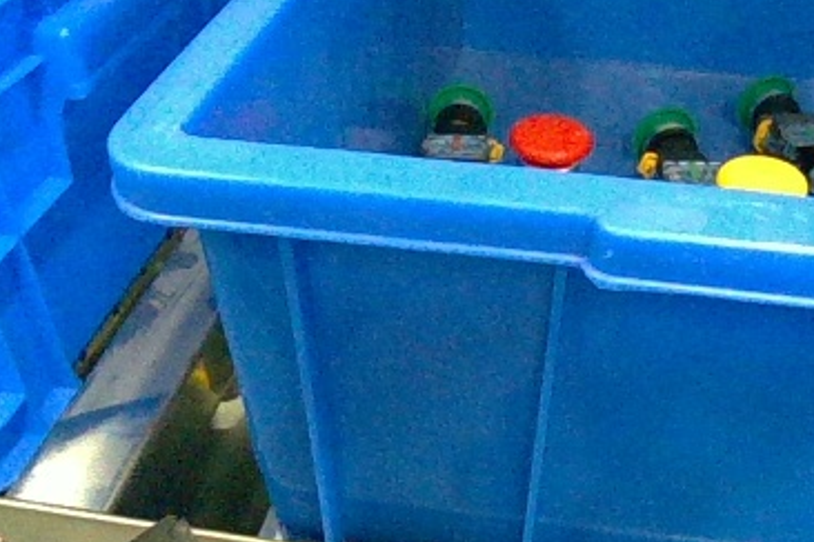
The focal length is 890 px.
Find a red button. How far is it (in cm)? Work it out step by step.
Pixel: (550, 141)
Opposite edges: (510, 141), (592, 141)
Size in pixels = 592 - 510 = 82 px
Real size ~ 4.5 cm
Distance from the camera = focal length * real size / size in pixels = 890 * 4.5 / 82 = 48.8 cm
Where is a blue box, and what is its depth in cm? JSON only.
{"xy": [603, 378], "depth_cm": 22.6}
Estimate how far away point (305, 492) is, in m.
0.291
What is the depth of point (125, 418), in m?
0.340
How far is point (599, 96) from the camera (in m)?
0.584
